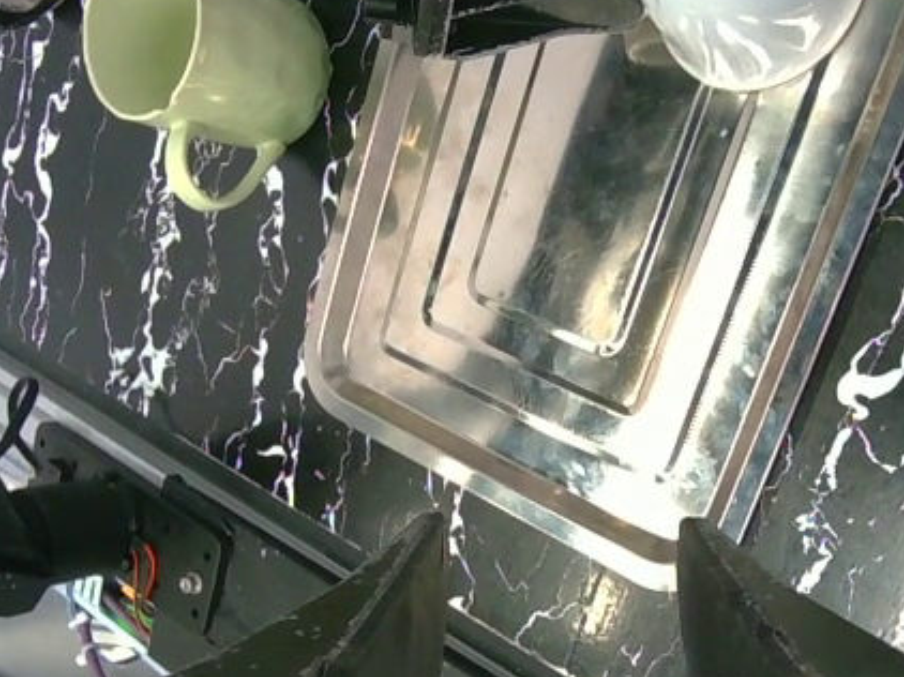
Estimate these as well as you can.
Question: How far left or right of the fingertips is the metal tray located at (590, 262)? Use a full sentence.
Answer: Compared with the fingertips, the metal tray sits off to the side by 0.011 meters right.

Question: How far left or right of the fingertips is the mug located at (200, 50)? Use a full sentence.
Answer: Compared with the fingertips, the mug located at (200, 50) sits off to the side by 0.163 meters left.

Question: How far must the jaws travel forward to reach the level of the metal tray? Use a full sentence.
Answer: The forward distance from the fingertips along the approach axis to the metal tray is 0.221 meters.

Question: Is the gripper going to be short of the mug located at (200, 50) even after moving 0.2 meters in the direction it points? True or false?
Answer: true

